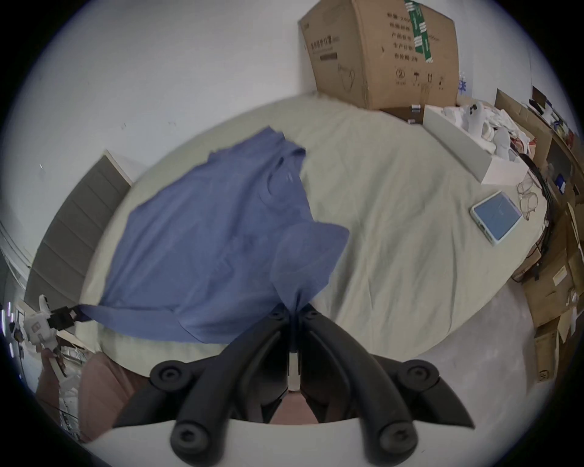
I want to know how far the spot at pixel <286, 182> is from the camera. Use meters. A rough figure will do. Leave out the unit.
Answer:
0.30
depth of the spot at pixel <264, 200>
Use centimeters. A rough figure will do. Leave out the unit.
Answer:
29
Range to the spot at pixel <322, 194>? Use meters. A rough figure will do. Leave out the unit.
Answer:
0.27
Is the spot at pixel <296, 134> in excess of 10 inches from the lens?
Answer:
Yes
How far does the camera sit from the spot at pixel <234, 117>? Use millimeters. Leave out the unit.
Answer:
835
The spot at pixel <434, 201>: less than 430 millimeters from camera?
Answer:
Yes
